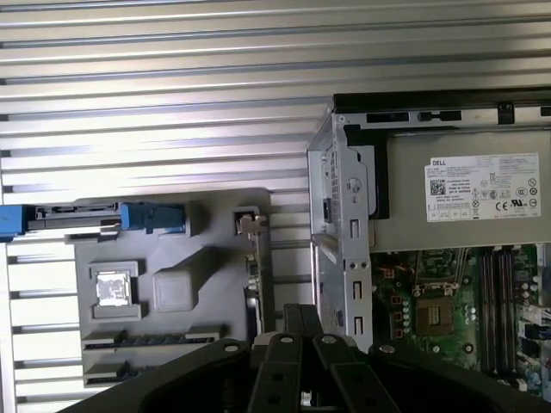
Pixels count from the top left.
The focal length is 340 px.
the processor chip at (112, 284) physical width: 35 millimeters
